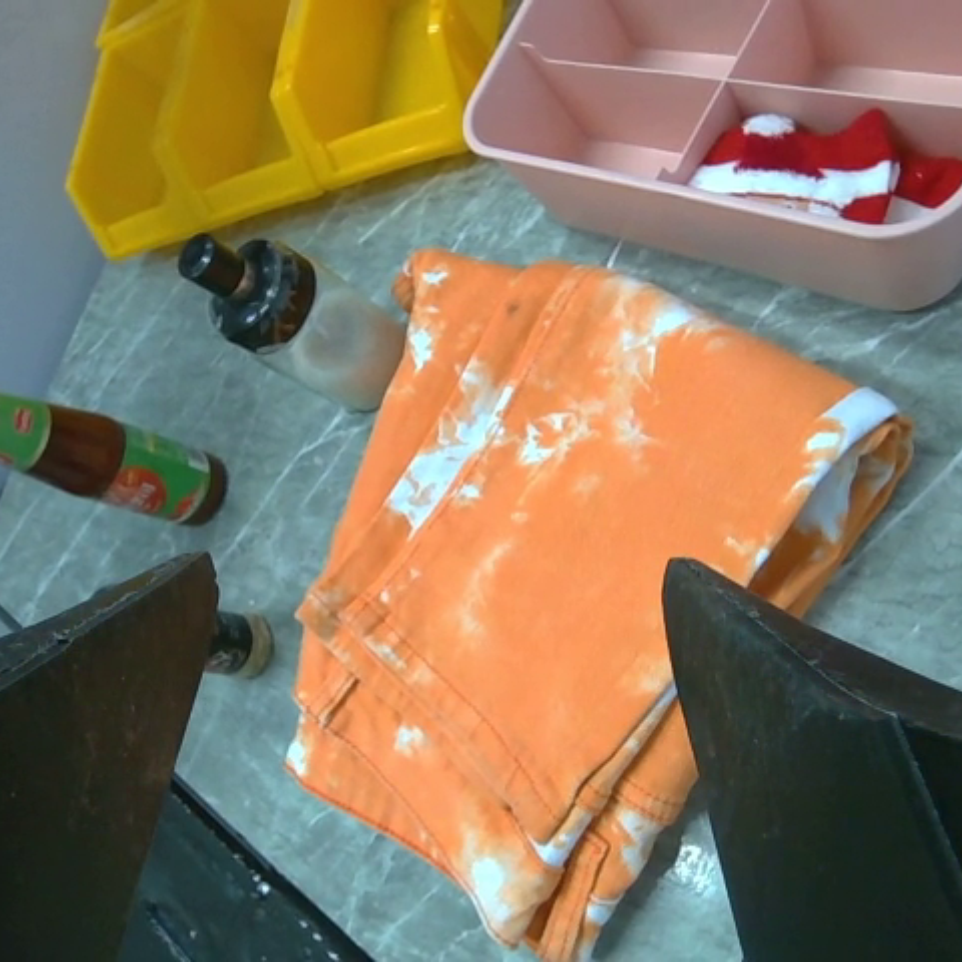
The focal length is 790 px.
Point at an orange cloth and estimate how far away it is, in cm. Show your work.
Location: (582, 431)
Edges: (361, 817), (695, 309)
Apparent span = √((695 − 361)² + (817 − 309)²) = 608 px
True span ≈ 28.6 cm
Distance from the camera = focal length × true span ÷ apparent span = 790 × 28.6 ÷ 608 = 37.2 cm
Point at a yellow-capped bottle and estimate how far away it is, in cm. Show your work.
Location: (83, 451)
Edges: (52, 484), (72, 409)
Apparent span = √((72 − 52)² + (484 − 409)²) = 78 px
True span ≈ 4.6 cm
Distance from the camera = focal length × true span ÷ apparent span = 790 × 4.6 ÷ 78 = 46.6 cm
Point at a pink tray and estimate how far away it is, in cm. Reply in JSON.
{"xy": [604, 99], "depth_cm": 40.2}
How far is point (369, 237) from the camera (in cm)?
53.4
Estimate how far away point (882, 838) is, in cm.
6.9
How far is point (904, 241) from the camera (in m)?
0.268
